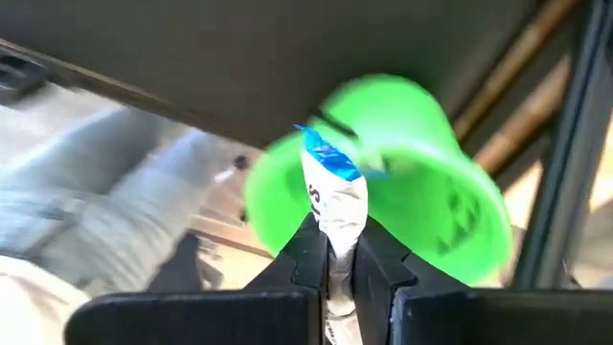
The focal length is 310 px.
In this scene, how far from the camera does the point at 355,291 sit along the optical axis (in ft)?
0.291

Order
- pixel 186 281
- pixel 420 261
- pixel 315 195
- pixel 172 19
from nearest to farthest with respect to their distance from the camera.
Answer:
1. pixel 420 261
2. pixel 315 195
3. pixel 172 19
4. pixel 186 281

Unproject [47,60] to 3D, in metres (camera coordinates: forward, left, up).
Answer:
(0.297, 0.256, 0.107)

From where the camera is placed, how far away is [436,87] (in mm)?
271

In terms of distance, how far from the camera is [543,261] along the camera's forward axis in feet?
0.606

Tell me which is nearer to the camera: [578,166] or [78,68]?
[578,166]

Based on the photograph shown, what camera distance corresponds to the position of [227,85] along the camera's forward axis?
301mm

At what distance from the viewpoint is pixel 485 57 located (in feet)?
0.814

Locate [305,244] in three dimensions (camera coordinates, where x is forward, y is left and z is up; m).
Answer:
(0.078, 0.002, -0.018)

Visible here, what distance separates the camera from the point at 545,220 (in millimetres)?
191

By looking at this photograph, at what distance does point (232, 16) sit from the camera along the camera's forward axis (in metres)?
0.258

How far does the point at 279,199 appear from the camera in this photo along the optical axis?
0.796 ft

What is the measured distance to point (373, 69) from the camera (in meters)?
0.269

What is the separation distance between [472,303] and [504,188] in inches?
12.70

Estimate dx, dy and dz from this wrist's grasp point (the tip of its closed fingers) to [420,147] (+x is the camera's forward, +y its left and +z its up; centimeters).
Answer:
(4.5, -4.3, 3.1)

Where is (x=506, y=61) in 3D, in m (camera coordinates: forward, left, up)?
(0.247, -0.155, 0.088)

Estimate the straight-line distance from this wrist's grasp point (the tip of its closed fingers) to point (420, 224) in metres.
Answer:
0.175

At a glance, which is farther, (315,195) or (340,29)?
(340,29)

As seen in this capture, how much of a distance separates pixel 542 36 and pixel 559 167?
0.108m

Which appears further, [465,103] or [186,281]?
[186,281]

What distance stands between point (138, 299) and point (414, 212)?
0.259m

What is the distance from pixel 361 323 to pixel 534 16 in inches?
10.06

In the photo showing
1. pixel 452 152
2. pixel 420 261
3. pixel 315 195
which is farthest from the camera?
pixel 452 152

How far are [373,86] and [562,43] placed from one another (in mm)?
140

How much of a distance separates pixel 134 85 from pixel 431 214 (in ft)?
1.028

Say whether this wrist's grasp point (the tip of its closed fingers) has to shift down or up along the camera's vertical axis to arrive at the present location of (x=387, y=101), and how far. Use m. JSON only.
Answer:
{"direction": "up", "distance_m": 0.066}

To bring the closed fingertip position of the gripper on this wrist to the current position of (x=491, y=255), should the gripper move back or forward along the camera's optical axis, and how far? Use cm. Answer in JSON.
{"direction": "forward", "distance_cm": 9.4}
